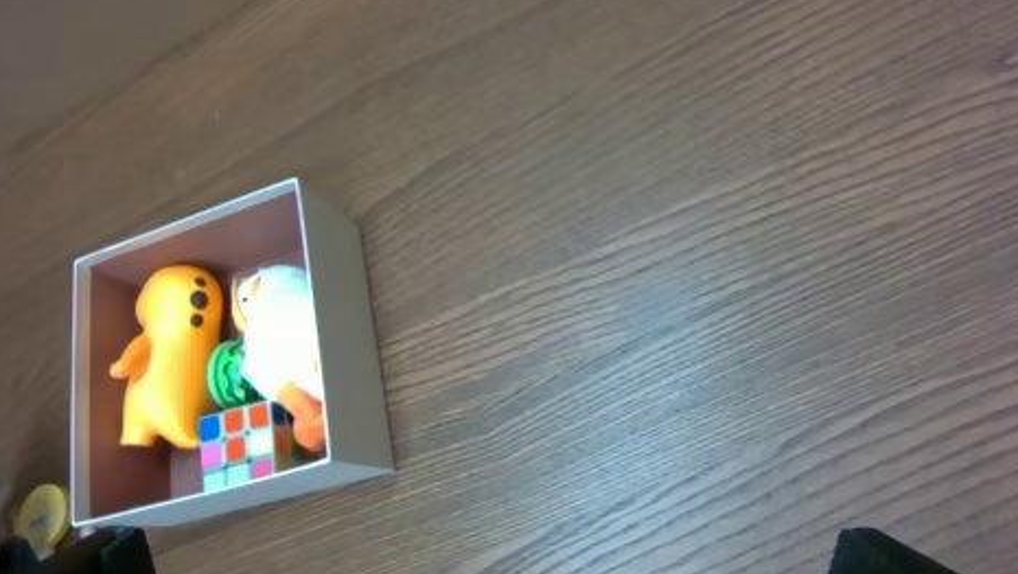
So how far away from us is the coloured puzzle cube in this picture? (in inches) Around 18 in.
